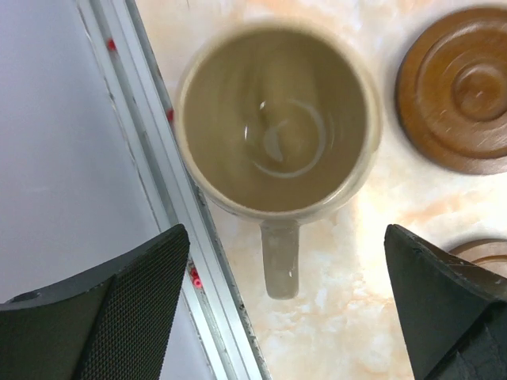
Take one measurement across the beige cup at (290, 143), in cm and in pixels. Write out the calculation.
Actual size ≈ 8.9 cm
Edge pixels: (221, 35), (334, 210)
Size in the image = √((334 − 221)² + (210 − 35)²) = 208 px
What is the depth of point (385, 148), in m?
0.236
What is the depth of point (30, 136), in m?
0.181
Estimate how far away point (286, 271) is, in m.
0.243
